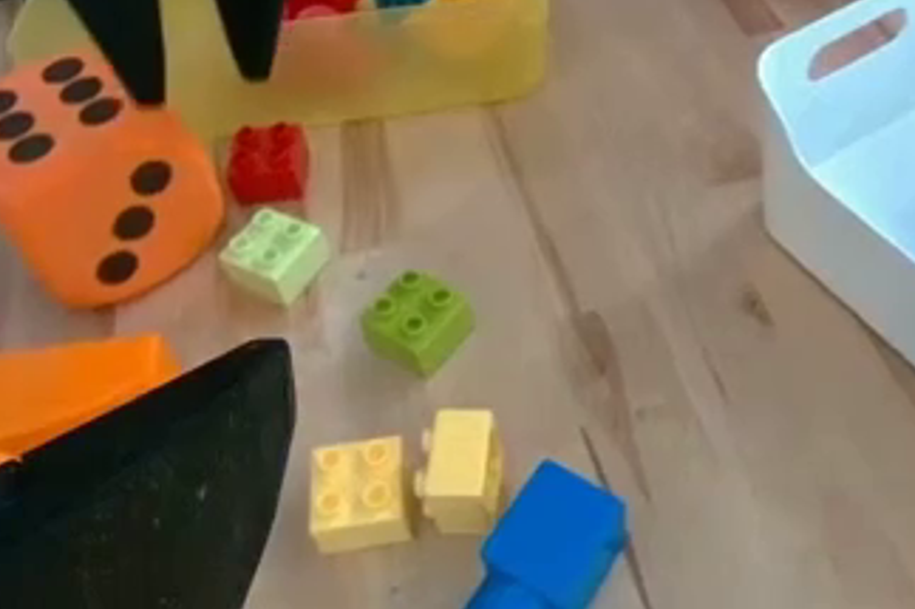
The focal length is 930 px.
(1) If tape were laid horizontally from the left edge of the picture, which would it reach using less tape, the green block @ [417, 318] or the blue block @ [556, 542]?
Solution: the green block
(2) If the green block @ [417, 318] were nudged slightly to the left in the image, would the gap between it and the blue block @ [556, 542] in the photo shrink?
Solution: no
(3) With a dark bar growing down from the image's top, would the blue block @ [556, 542] stay uncovered longer than the green block @ [417, 318]?
Solution: yes
